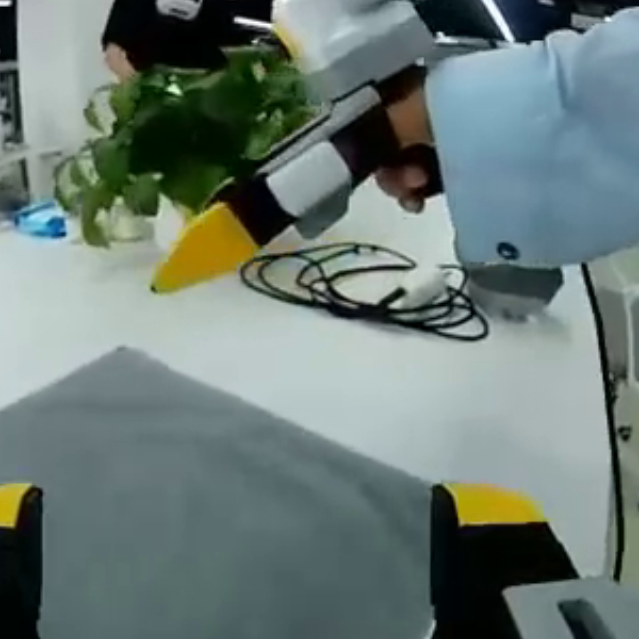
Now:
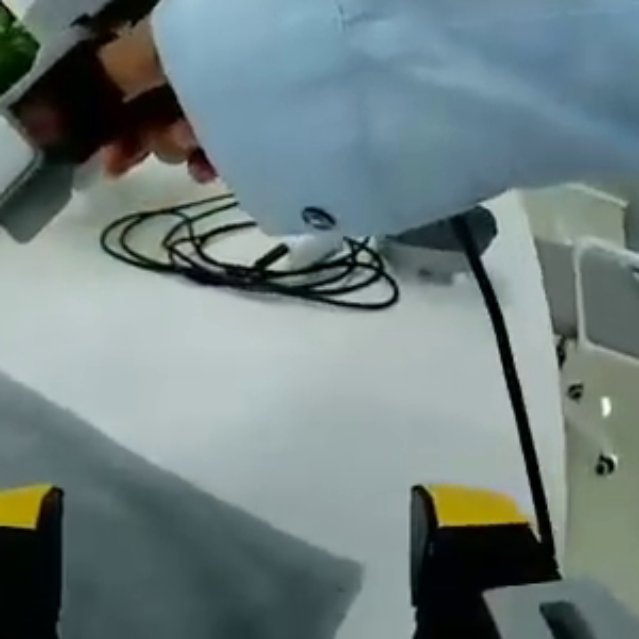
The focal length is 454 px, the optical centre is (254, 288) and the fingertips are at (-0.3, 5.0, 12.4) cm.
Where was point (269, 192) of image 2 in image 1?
[480, 230]
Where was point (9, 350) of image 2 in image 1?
[188, 361]
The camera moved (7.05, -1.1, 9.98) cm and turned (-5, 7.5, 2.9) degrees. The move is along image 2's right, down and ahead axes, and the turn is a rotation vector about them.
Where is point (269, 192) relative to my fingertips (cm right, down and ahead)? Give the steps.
Match in image 1: (480, 230)
Lens distortion: too large to triangulate
Estimated depth ≈ 14.4 cm
Right of the camera = (x − centre x) × depth / focal length = (269 − 254) × 14.4 / 454 = 0.5 cm
Down from the camera = (y − centre y) × depth / focal length = (192 − 288) × 14.4 / 454 = -3.0 cm
Offset = (right, down, depth) − fingertips = (0.5, -3.0, 14.4) − (-0.3, 5.0, 12.4) = (0.8, -8.0, 2.0) cm
Between the fingers? no
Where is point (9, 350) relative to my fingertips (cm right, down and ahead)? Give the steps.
Match in image 1: (188, 361)
Lens distortion: too large to triangulate
Estimated depth ≈ 30.1 cm
Right of the camera ≈ -18.3 cm
Down from the camera ≈ 4.6 cm
Offset = (right, down, depth) − fingertips = (-18.3, 4.6, 30.1) − (-0.3, 5.0, 12.4) = (-18.0, -0.4, 17.7) cm
Between the fingers? no
